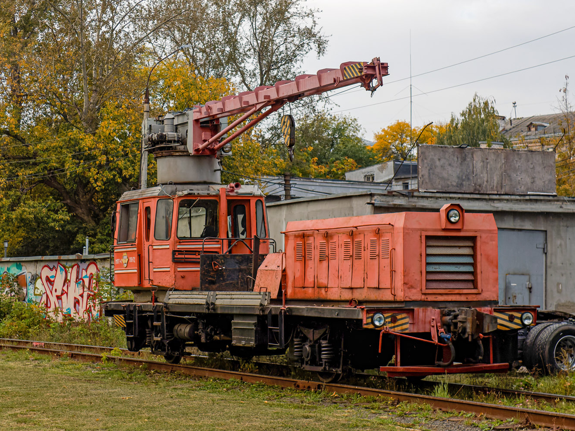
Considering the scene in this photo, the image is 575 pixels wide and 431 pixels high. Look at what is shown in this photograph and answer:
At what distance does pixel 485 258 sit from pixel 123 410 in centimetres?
513

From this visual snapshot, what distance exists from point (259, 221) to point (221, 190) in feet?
3.14

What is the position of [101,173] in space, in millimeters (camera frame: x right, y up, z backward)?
(-8555, 1918, -32695)

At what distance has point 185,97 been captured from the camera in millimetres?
35092

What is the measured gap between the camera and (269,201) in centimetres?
3583

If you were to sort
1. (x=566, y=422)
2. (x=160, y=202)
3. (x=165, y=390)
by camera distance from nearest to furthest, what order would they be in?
(x=566, y=422) < (x=165, y=390) < (x=160, y=202)

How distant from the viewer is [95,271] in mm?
21240

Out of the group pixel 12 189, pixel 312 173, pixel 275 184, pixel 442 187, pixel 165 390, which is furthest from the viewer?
pixel 312 173

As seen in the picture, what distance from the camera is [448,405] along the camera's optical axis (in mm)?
8463

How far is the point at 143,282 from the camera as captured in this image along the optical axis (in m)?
13.5

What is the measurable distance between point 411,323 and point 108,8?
1176 inches

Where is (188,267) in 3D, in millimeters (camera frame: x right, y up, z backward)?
(-1778, -938, -12787)

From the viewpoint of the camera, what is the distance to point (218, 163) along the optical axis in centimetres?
1433

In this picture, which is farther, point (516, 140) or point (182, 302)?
point (516, 140)

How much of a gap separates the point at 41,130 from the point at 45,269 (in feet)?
42.9

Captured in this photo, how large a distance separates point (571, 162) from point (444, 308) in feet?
113

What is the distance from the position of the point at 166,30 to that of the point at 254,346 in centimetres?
3307

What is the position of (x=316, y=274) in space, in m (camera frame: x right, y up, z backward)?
(0.43, -0.87, -10.48)

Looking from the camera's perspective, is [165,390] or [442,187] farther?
[442,187]

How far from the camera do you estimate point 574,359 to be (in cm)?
1117

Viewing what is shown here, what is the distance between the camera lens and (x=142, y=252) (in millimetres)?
13462

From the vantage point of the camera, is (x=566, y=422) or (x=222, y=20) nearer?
(x=566, y=422)

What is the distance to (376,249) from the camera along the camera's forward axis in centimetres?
954
